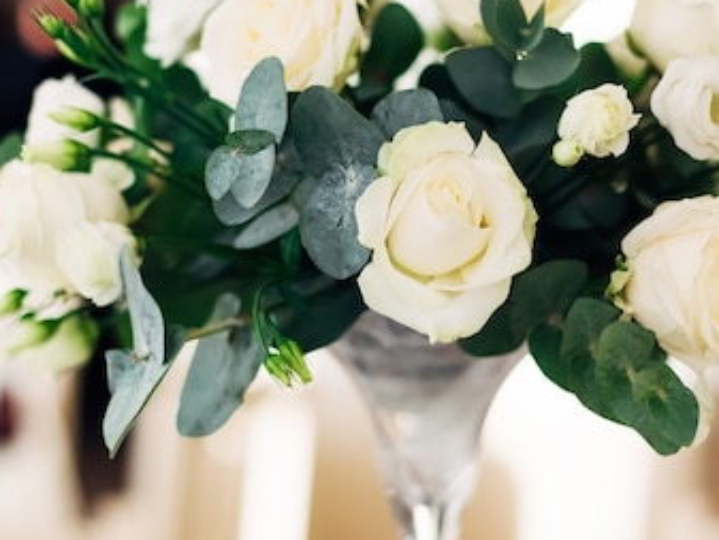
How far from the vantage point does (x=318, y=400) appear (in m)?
2.65

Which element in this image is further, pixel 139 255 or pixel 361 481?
pixel 361 481

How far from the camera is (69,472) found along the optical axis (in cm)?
303

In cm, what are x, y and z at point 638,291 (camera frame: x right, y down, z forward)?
(14, 1, 79)

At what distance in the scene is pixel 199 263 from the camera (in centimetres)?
90

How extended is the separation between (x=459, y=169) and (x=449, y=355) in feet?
0.61

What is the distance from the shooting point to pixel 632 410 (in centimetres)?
78

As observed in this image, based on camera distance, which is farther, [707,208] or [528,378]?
[528,378]

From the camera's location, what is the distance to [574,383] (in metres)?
0.80

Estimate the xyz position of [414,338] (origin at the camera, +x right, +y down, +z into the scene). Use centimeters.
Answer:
(3, 4, 89)

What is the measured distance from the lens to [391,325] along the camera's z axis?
89 cm

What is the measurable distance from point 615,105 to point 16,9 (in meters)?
6.03

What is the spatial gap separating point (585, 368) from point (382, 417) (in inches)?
7.5

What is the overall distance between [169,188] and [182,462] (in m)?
1.20

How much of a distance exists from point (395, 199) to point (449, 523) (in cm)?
30

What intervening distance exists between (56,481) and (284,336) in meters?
1.71

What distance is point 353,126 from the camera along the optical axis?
79cm

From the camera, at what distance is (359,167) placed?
31.1 inches

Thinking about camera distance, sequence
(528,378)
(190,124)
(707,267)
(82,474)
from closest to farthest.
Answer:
(707,267), (190,124), (528,378), (82,474)

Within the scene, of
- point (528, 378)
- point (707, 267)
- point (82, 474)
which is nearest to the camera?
point (707, 267)

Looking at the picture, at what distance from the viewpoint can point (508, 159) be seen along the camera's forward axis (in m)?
0.83

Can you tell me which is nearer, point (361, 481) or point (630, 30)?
point (630, 30)

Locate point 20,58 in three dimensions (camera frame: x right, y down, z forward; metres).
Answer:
(-1.27, -0.79, 5.77)
